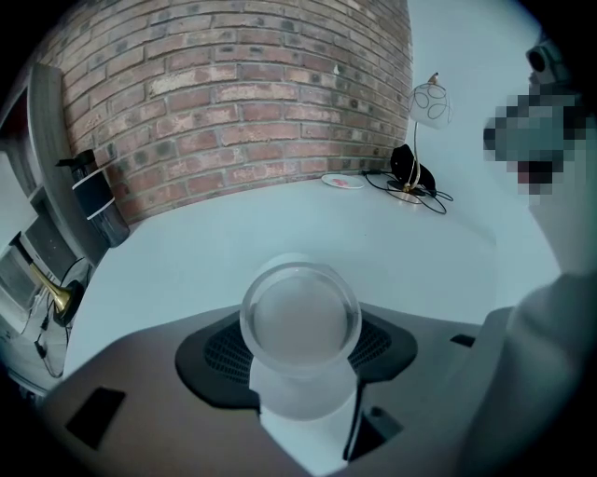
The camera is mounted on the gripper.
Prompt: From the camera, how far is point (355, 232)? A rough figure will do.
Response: It's about 26 cm away.

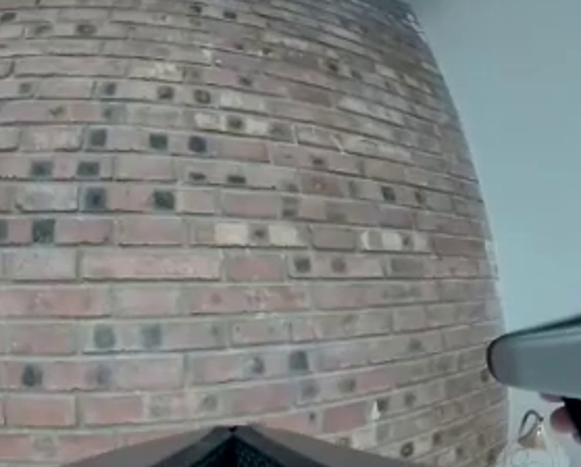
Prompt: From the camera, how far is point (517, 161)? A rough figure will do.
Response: It's about 88 cm away.

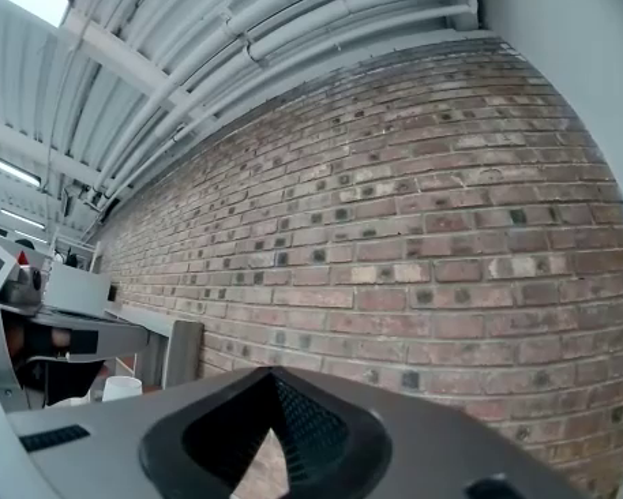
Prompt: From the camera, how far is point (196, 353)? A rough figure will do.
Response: It's about 61 cm away.

